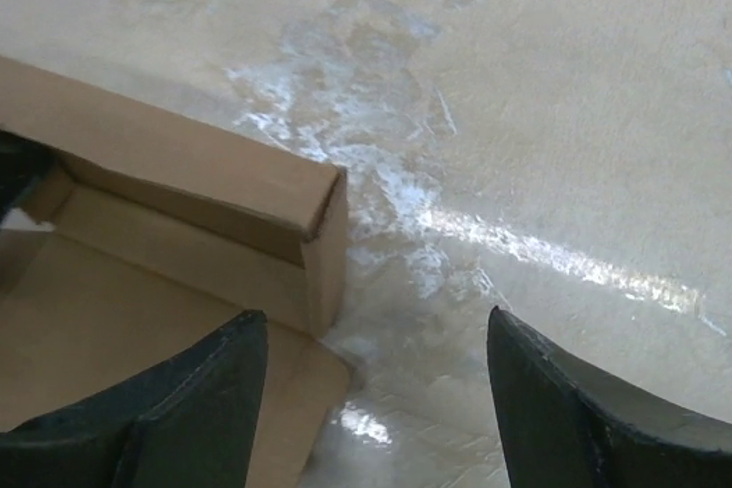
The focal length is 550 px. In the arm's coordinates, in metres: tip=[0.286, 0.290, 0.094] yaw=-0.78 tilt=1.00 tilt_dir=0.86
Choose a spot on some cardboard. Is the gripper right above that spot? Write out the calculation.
Cardboard: at (188, 223)
Where the gripper would land: (396, 322)
Error right in the image ≈ -0.085 m
Error up in the image ≈ 0.041 m
Image right, in the arm's axes = (cos(yaw), sin(yaw)) = (cos(-0.78), sin(-0.78)) = (0.711, -0.703)
Image up, in the arm's axes = (-sin(yaw), cos(yaw)) = (0.703, 0.711)
Move = error right × image right + error up × image up = -0.085 × (0.711, -0.703) + 0.041 × (0.703, 0.711) = (-0.032, 0.089) m
Goal = tip + move = (0.286, 0.290) + (-0.032, 0.089) = (0.254, 0.379) m
Length of the move = √((-0.032)² + 0.089²) = 0.095 m
Lined up (within 0.02 m)? 0.095 ≥ 0.02, so no
